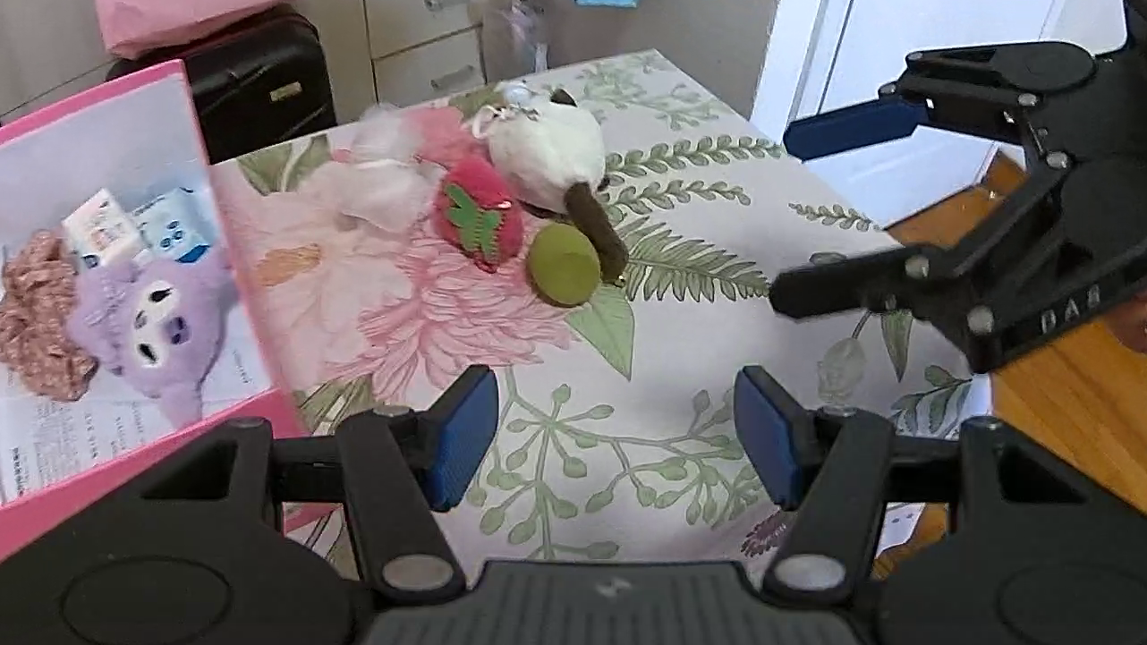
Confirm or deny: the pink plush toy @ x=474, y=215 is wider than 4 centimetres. Yes.
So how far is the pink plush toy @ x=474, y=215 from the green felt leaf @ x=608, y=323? Roughly 10.2 centimetres.
